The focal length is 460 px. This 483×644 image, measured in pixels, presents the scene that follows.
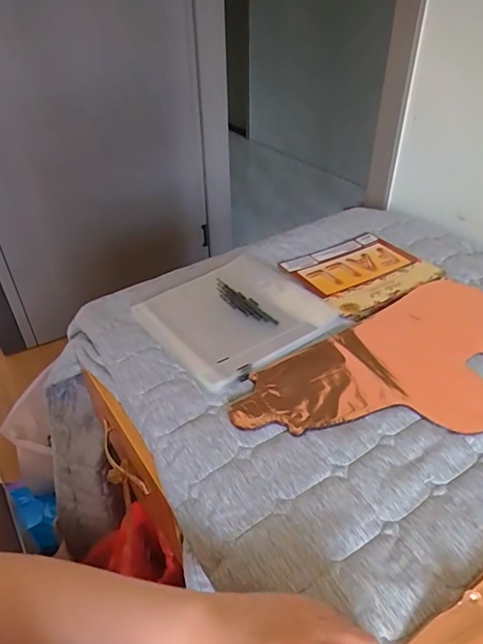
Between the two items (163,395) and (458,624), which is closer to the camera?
(458,624)

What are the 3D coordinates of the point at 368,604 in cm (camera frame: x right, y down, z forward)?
(9.6, 21.3, 34.7)

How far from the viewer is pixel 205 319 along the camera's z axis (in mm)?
605

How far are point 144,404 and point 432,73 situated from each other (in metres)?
0.843

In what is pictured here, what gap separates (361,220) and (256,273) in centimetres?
27.1

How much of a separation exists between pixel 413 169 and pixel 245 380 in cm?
70.8

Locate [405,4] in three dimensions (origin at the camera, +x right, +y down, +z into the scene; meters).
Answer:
(0.298, -0.578, 0.837)

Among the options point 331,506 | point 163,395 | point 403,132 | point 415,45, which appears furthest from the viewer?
point 403,132

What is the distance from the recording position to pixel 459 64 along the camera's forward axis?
0.883 meters

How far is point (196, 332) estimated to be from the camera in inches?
22.96

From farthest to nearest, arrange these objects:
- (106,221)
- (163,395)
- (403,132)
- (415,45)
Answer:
(106,221) → (403,132) → (415,45) → (163,395)

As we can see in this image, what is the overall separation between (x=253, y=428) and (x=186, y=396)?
0.087m

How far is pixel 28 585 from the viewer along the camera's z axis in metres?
0.360

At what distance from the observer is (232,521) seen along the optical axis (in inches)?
15.91

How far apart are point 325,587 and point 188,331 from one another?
327 mm

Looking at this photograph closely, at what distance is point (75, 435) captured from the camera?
731 millimetres

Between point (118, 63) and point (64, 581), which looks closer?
point (64, 581)

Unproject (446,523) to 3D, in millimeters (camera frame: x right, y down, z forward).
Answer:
(175, 172, 393)

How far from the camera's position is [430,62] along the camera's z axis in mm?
884

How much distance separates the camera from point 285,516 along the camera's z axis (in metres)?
0.406

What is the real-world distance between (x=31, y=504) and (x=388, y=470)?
1.002m

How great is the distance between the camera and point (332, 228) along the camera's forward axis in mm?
808

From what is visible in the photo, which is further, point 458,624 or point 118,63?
point 118,63
